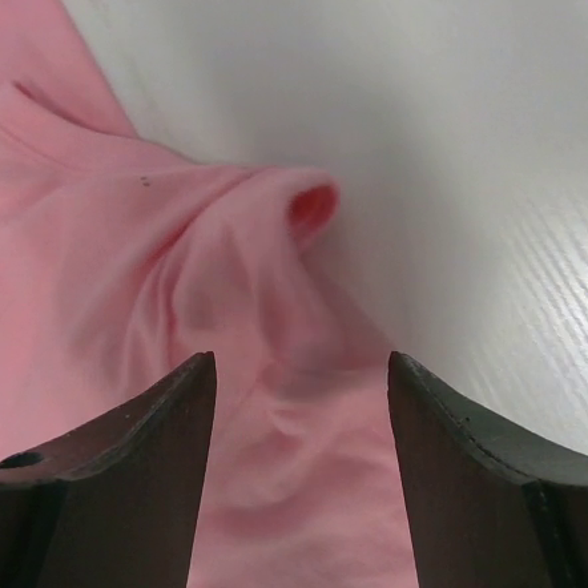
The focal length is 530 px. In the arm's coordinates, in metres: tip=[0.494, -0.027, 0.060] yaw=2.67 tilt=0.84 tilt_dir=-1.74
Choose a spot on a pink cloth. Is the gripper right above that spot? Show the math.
Pink cloth: pixel (56, 257)
Going straight down, the gripper lands at: (328, 337)
Offset right in the image ~ -0.113 m
Offset up in the image ~ 0.028 m
Image right, in the arm's axes = (cos(yaw), sin(yaw)) = (cos(2.67), sin(2.67)) = (-0.891, 0.454)
Image up, in the arm's axes = (-sin(yaw), cos(yaw)) = (-0.454, -0.891)
Move = offset right * image right + offset up * image up = -0.113 * (-0.891, 0.454) + 0.028 * (-0.454, -0.891) = (0.088, -0.076) m
Target = tip + move = (0.494, -0.027) + (0.088, -0.076) = (0.582, -0.103) m
Length of the move = sqrt(0.088**2 + (-0.076)**2) = 0.116 m
Lined up (within 0.02 m)? 0.116 >= 0.02, so no
